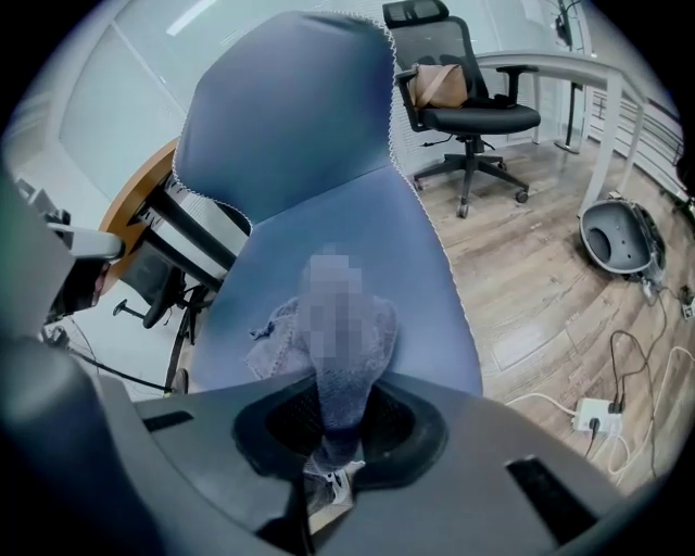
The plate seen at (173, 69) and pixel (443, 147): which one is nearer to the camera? not in the image
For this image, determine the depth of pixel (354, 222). 8.3 inches
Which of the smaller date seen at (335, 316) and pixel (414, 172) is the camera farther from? not found
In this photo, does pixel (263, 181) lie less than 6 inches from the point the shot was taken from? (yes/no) no
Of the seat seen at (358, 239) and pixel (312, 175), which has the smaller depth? the seat seen at (358, 239)
